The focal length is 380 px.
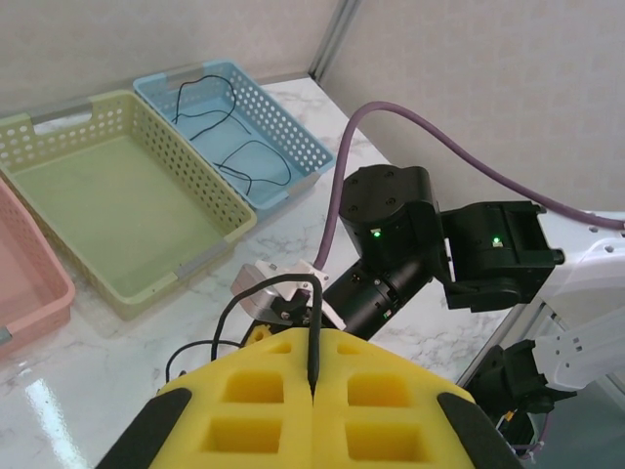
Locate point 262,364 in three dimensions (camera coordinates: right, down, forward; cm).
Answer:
(-0.9, 2.5, 7.3)

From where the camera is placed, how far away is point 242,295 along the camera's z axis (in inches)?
10.32

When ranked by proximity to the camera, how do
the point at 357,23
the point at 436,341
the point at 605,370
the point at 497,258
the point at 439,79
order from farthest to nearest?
the point at 357,23 → the point at 439,79 → the point at 436,341 → the point at 605,370 → the point at 497,258

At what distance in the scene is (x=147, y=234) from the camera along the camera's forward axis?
0.539 m

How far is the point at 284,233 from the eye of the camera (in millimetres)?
642

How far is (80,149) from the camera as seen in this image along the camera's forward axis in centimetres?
56.8

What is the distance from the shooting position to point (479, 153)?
794 millimetres

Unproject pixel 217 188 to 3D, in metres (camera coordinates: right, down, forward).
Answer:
(-0.135, -0.066, 0.552)

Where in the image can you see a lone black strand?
[286,168]

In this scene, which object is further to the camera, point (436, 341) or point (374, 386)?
point (436, 341)

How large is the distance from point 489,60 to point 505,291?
609mm

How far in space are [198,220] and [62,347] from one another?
0.244 m

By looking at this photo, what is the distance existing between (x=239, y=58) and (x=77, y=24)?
32.5cm

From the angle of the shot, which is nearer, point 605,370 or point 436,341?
point 605,370

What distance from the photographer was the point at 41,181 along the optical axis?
0.520 meters

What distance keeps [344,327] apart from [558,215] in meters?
0.187

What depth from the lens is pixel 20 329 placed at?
0.355 meters

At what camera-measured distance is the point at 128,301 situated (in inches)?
15.83
